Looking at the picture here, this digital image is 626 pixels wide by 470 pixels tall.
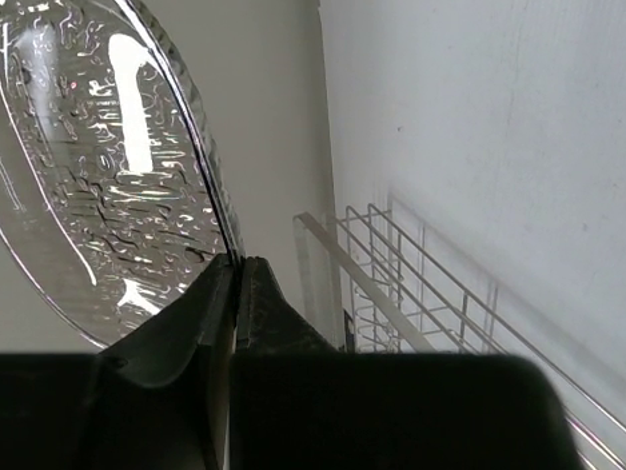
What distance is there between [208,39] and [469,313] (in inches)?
16.25

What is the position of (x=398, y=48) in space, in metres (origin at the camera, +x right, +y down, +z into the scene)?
(0.080, -0.175, 0.494)

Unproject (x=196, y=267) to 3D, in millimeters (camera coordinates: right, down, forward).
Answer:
(-38, 11, 171)

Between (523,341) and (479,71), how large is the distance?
22.8 centimetres

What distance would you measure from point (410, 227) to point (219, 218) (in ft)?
1.519

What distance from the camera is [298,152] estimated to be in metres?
0.727

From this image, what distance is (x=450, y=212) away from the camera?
1.668 ft

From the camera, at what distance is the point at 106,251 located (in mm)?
188

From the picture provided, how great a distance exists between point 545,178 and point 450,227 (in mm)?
140

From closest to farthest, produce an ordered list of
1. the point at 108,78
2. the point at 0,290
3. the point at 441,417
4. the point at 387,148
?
the point at 441,417
the point at 108,78
the point at 387,148
the point at 0,290

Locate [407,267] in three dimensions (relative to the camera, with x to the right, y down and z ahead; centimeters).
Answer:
(10.5, 3.6, 60.6)

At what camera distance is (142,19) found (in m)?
0.125

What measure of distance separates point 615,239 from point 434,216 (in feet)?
0.661

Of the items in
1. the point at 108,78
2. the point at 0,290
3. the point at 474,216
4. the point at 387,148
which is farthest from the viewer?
the point at 0,290

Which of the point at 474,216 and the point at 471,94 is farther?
the point at 474,216

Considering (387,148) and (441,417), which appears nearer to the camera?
(441,417)

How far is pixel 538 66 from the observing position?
35.5 centimetres

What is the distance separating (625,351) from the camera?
1.223 feet

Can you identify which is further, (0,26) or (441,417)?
(0,26)

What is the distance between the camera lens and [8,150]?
182mm

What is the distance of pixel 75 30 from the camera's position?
143 mm

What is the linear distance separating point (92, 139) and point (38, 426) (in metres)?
0.151

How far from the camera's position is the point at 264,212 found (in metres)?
0.757
